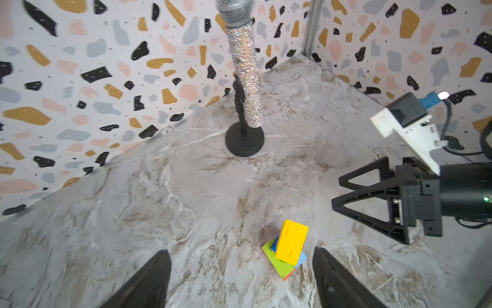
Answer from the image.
For alignment with the yellow block located at (294, 231), would you move the gripper left or right? Answer: Right
Figure out the three-component gripper-frame offset to the glittery microphone located at (234, 10). Answer: Left: 0.7cm / up: 15.2cm / forward: 22.4cm
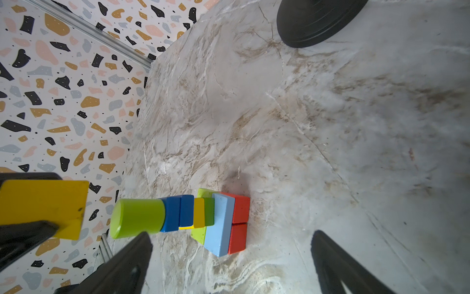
For alignment with the yellow block located at (51, 207), would you move the gripper left or right? Answer: Left
